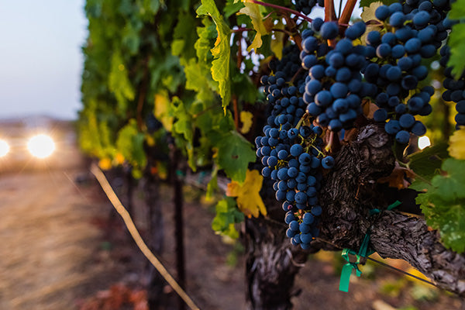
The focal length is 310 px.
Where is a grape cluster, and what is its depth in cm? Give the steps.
Position in the image: (292, 148)
Endpoints: (284, 49), (304, 247)
Apparent size = √((304 - 284)² + (247 - 49)²) = 199 px
True size ≈ 17.9 cm
Depth = focal length × true size / apparent size = 310 × 17.9 / 199 = 27.9 cm
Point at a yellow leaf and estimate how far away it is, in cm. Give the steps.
Position in the image: (248, 194)
Endpoints: (247, 170), (253, 216)
Apparent size = √((253 - 247)² + (216 - 170)²) = 46 px
True size ≈ 6.1 cm
Depth = focal length × true size / apparent size = 310 × 6.1 / 46 = 41.1 cm
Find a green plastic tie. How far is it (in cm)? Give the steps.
Position in the image: (359, 255)
Endpoints: (339, 290), (397, 200)
Apparent size = √((397 - 339)² + (290 - 200)²) = 107 px
True size ≈ 10.6 cm
Depth = focal length × true size / apparent size = 310 × 10.6 / 107 = 30.7 cm
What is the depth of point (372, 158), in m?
0.267
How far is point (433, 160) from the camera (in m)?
0.284
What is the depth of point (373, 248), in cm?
30.5
